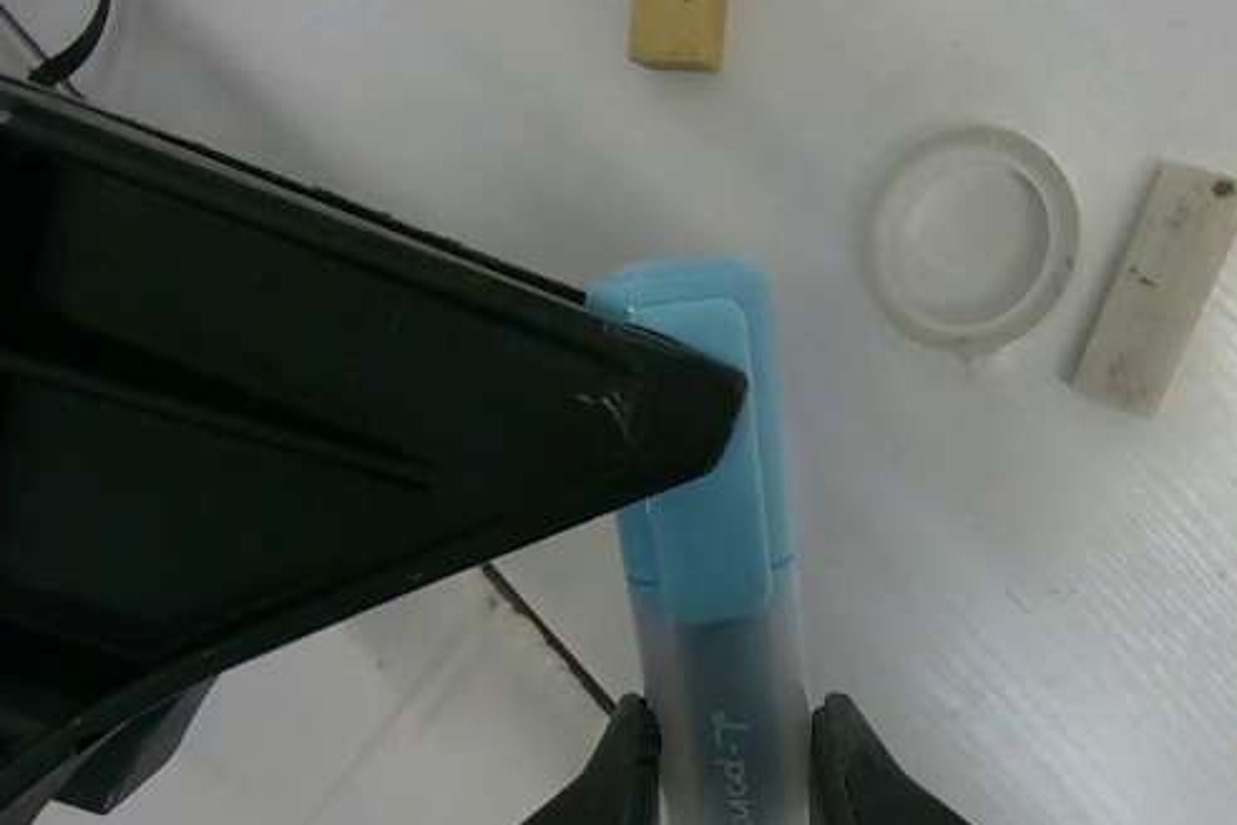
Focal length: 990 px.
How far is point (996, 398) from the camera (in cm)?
24.7
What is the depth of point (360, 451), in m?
0.107
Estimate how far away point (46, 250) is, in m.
0.097
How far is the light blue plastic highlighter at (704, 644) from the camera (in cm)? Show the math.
True size: about 2.1 cm
Edges: (640, 653), (797, 632)
Size in the image = sqrt((797 - 640)^2 + (653 - 632)^2) = 158 px
Depth = focal length * true size / size in the image = 990 * 2.1 / 158 = 13.2 cm
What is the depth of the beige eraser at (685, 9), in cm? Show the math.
True size: about 2.3 cm
Edges: (634, 6), (725, 12)
Size in the image = sqrt((725 - 634)^2 + (12 - 6)^2) = 91 px
Depth = focal length * true size / size in the image = 990 * 2.3 / 91 = 25.0 cm
